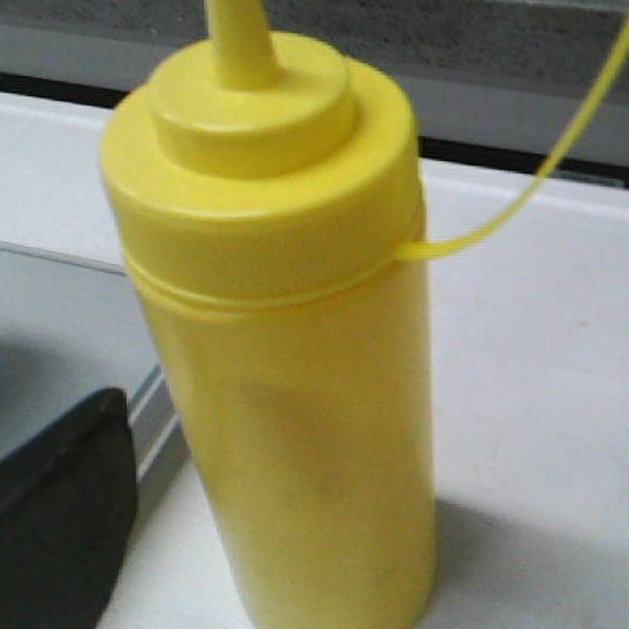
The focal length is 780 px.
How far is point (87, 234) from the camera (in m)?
0.397
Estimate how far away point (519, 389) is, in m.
0.303
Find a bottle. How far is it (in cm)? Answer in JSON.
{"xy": [259, 158], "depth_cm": 13.1}
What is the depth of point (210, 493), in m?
0.188
